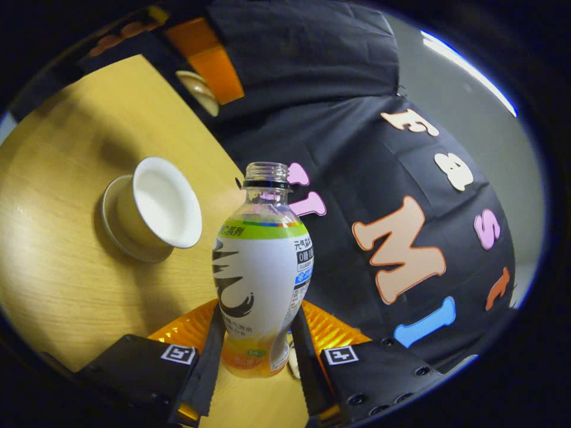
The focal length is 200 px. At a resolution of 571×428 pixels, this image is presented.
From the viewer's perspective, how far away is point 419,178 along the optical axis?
2.183 ft

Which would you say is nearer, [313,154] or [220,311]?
[220,311]

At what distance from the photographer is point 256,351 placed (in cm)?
8.7

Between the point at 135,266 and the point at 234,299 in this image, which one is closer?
the point at 234,299

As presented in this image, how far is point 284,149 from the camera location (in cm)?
82.8

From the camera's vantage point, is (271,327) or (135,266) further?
(135,266)

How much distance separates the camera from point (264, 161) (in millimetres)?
831

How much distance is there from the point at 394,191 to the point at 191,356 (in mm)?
803

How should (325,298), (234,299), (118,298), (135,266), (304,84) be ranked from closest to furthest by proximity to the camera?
(234,299)
(118,298)
(135,266)
(325,298)
(304,84)

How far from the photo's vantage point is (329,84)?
780 millimetres

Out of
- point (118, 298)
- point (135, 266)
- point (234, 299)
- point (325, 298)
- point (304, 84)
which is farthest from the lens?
point (304, 84)

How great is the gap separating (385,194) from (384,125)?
0.458 meters

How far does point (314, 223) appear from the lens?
0.711 m

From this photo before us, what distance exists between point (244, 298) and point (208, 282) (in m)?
0.213

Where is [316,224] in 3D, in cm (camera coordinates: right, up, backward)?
(11.7, -4.7, -70.8)

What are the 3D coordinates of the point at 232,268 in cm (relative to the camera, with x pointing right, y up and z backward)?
(-2.4, -2.9, -8.0)

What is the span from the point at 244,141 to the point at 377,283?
0.894m

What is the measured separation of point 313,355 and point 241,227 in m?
0.079

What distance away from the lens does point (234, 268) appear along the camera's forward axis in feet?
0.263

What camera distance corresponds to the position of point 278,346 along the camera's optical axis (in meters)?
0.094

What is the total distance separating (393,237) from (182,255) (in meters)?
0.650

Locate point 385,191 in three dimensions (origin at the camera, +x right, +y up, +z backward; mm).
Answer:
(400, 101, -680)

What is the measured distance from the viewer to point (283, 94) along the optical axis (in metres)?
0.780
